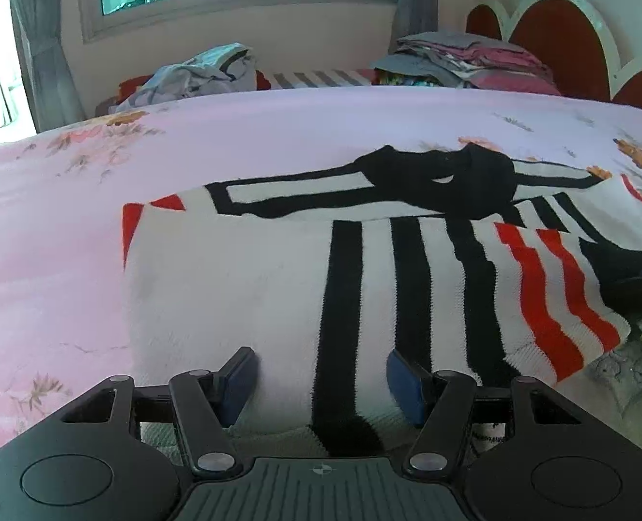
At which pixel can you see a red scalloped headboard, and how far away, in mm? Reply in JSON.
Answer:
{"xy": [560, 42], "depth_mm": 1083}

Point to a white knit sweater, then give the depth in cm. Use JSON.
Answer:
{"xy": [236, 285], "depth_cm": 19.0}

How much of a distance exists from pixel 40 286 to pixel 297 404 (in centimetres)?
19.7

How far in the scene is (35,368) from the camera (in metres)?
0.15

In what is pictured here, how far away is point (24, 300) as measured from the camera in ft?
0.61

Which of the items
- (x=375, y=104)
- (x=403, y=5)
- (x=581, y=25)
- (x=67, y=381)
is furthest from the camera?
(x=403, y=5)

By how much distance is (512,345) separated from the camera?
159 millimetres

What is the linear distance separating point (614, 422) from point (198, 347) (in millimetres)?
222

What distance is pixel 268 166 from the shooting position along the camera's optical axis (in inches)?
12.15

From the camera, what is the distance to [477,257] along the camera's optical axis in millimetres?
203

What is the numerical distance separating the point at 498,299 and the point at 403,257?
0.06m

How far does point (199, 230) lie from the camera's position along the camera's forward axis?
0.724 feet

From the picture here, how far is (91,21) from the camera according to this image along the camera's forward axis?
1.19 m

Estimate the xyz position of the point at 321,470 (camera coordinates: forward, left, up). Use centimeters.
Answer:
(5.9, 0.0, -3.9)

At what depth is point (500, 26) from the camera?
1.40 m

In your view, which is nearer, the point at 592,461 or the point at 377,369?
the point at 592,461

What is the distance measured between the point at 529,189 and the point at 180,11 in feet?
5.72

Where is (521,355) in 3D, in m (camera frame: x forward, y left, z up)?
(0.154, -0.098, -0.046)

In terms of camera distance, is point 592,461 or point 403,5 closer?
point 592,461

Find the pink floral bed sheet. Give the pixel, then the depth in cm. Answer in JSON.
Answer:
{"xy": [33, 236], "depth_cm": 23.4}
